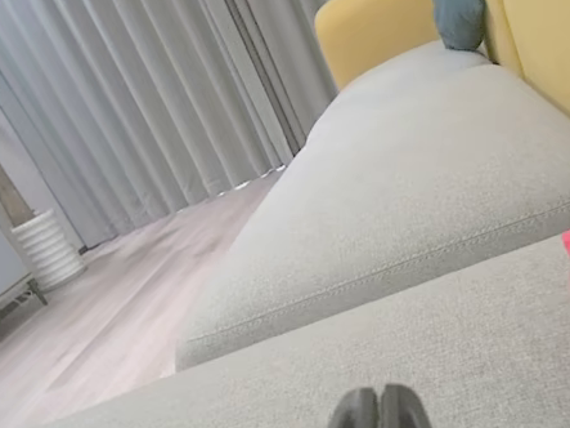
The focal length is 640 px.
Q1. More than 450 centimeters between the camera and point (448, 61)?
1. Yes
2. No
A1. 2

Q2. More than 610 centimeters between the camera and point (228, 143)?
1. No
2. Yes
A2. 1

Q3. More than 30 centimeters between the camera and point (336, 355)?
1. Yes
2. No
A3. 1

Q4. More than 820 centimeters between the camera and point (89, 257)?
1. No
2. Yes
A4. 1

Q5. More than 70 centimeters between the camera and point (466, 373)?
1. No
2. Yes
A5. 1

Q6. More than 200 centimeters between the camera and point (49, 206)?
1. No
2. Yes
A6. 2

